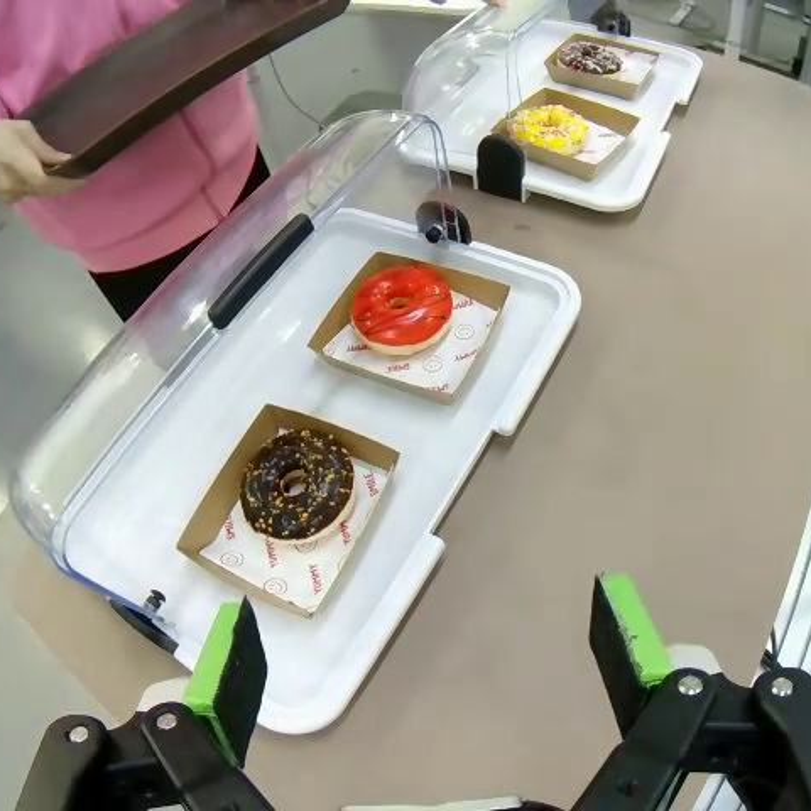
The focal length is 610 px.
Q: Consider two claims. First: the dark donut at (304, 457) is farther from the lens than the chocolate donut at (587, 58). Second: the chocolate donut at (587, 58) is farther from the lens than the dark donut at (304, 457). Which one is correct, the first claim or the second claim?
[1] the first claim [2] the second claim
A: [2]
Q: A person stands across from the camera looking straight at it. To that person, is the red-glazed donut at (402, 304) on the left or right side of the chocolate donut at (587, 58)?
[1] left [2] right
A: [2]
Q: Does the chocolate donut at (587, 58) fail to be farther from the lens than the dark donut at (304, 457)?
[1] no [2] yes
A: [1]
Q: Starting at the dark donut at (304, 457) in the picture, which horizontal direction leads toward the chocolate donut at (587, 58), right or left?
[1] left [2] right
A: [2]
